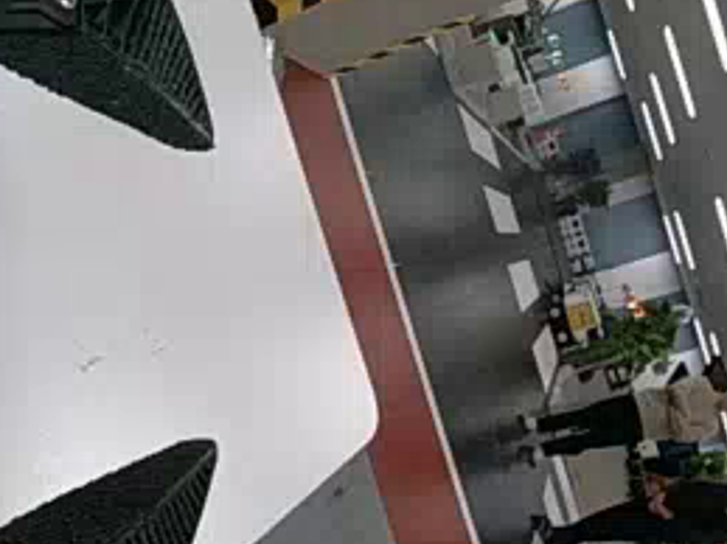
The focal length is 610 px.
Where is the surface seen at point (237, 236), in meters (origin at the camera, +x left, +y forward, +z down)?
(0.098, 0.506, -0.028)

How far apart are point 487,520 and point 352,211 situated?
6.553 feet

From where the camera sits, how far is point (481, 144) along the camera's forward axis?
773.0 cm

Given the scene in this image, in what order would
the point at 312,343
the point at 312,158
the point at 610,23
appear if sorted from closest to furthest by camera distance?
the point at 312,343
the point at 312,158
the point at 610,23

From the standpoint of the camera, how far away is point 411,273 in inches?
143.36

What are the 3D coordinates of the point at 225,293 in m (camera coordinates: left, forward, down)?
(0.100, 0.472, 0.016)

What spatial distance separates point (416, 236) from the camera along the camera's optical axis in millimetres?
3990

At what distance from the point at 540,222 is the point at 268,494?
30.396 feet

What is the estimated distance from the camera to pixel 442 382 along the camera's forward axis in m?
3.582

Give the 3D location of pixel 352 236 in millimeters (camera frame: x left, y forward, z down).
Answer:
(44, 3018, -170)

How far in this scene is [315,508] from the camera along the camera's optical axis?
2028 millimetres

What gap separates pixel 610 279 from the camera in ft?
29.676

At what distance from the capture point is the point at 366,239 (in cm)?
319.2

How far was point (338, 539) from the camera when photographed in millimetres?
2091

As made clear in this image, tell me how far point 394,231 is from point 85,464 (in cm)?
332.7

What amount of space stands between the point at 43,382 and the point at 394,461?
249.8 cm

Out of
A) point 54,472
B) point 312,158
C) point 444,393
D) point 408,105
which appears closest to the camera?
point 54,472

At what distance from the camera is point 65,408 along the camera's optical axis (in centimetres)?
33.0

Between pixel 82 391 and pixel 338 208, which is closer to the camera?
pixel 82 391

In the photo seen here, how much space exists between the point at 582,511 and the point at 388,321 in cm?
470.2

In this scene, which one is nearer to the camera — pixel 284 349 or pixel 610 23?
pixel 284 349

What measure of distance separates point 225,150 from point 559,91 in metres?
9.222
